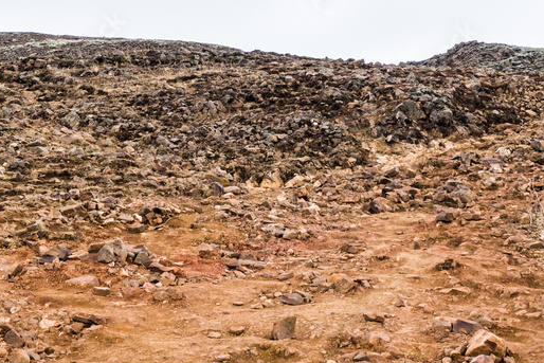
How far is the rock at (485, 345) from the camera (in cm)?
369.1
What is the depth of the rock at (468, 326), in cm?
406.2
